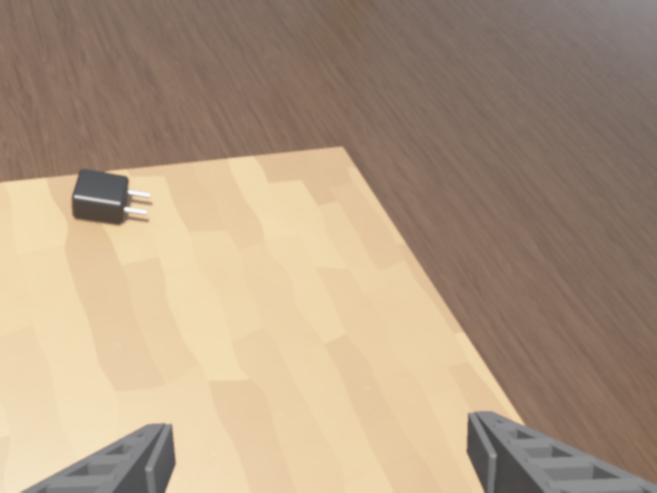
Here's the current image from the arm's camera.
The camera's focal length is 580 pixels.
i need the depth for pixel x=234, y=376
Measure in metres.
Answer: 0.411 m
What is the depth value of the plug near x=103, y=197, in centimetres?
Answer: 44.2 cm
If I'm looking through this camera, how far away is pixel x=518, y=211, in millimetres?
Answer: 1784 mm
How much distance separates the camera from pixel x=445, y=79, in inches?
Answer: 85.1 in
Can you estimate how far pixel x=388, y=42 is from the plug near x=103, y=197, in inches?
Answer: 77.1 in
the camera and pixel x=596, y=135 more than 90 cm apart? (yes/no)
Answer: yes
